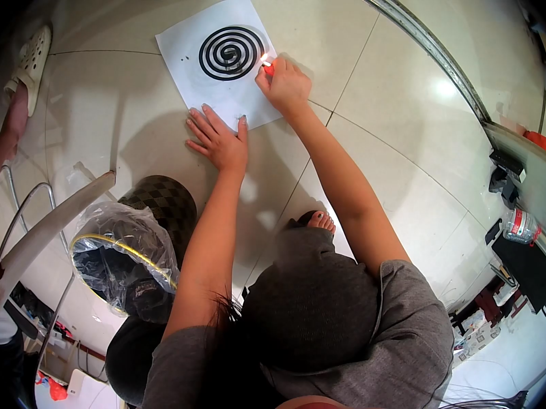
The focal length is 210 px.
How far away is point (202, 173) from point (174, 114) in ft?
0.499

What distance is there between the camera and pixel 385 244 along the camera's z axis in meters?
0.253

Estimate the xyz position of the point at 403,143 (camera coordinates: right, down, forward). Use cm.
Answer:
(34.0, -16.2, 45.3)

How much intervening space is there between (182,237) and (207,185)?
158 millimetres

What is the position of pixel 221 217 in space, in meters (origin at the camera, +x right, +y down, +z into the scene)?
(-0.079, 0.019, 0.315)

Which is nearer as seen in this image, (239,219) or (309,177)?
(309,177)

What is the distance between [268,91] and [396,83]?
0.316 meters

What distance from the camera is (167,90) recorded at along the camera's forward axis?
345mm

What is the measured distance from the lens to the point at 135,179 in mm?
442

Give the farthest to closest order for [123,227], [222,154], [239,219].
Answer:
[239,219] → [222,154] → [123,227]

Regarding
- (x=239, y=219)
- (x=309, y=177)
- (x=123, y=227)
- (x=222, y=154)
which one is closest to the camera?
(x=123, y=227)

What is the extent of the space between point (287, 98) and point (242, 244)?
1.392ft

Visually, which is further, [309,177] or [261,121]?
[309,177]

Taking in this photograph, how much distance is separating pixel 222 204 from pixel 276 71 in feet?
0.822

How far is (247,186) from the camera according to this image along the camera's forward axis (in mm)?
493

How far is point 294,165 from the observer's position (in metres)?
0.469

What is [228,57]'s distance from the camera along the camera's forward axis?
303 millimetres

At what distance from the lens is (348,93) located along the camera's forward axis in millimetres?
387

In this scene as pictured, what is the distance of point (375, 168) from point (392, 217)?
0.662 ft

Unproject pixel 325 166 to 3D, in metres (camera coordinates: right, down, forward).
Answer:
(0.088, -0.064, 0.340)

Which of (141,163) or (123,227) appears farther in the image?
(141,163)

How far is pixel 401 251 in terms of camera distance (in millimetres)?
253

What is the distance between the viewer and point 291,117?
1.178 feet
